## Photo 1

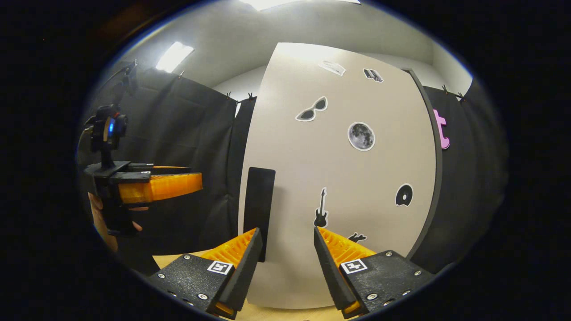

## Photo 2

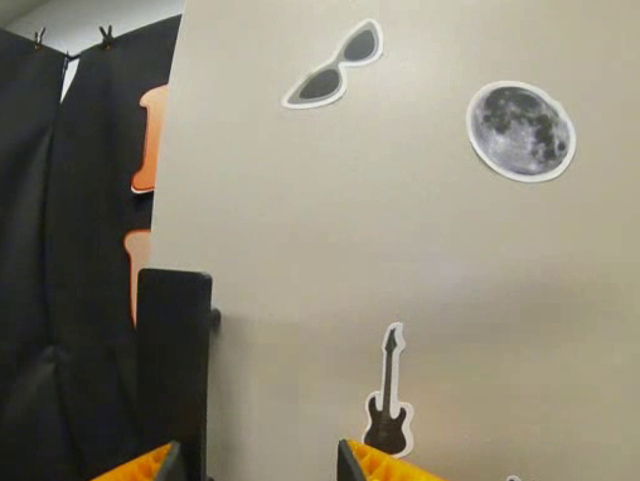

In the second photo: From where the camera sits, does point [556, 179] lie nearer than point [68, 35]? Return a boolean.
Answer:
true
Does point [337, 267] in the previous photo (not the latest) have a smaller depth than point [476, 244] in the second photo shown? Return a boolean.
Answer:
true
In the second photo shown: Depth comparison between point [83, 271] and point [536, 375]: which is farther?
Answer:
point [83, 271]
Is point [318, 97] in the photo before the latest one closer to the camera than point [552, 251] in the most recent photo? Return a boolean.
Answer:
false
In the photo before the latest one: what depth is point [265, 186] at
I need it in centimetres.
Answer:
16.3
